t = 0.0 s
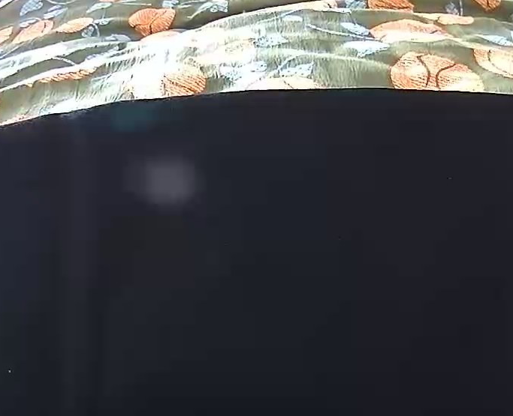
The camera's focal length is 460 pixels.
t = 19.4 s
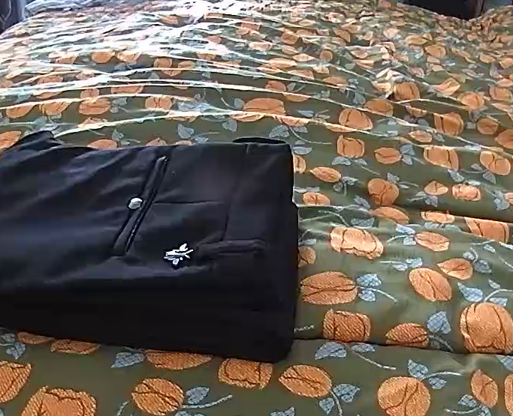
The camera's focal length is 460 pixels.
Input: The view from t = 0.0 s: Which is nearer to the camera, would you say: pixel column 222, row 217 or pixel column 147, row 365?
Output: Pixel column 147, row 365.
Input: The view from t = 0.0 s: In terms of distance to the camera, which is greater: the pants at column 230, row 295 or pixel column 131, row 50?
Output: Pixel column 131, row 50.
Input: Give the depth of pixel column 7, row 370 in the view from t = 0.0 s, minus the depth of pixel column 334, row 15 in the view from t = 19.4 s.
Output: -115.4cm.
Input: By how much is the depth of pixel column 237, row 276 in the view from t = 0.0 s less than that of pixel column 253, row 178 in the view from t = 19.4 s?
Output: 24.9cm.
